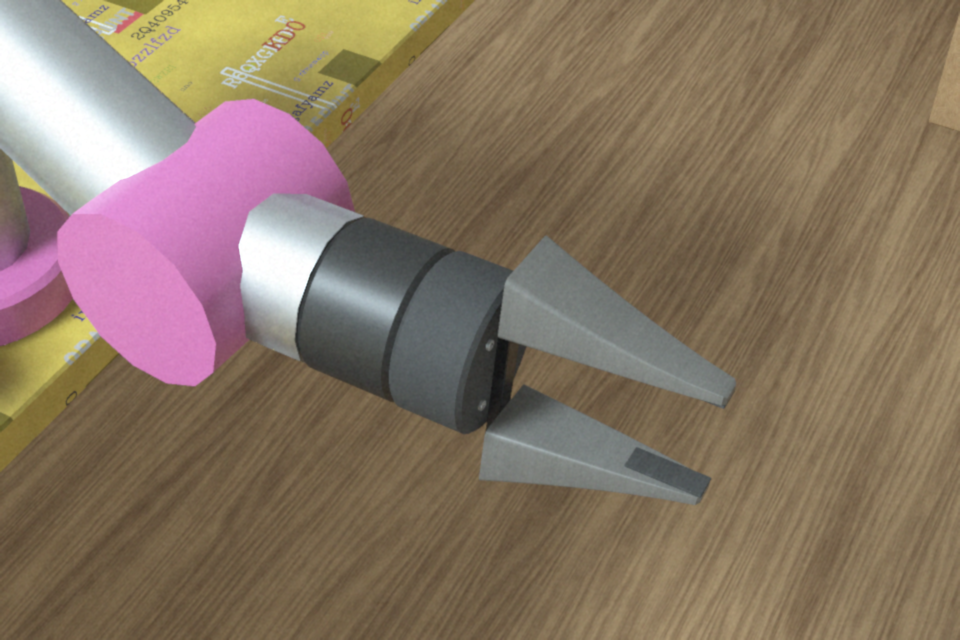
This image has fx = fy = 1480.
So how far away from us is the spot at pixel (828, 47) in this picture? ~2.46 metres
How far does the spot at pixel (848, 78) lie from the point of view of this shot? ~2.39 metres
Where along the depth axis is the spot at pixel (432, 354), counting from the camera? ~0.62 metres
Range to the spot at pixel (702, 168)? ~2.22 metres
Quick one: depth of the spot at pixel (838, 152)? ~2.25 metres
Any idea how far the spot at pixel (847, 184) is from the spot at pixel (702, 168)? ~0.21 metres
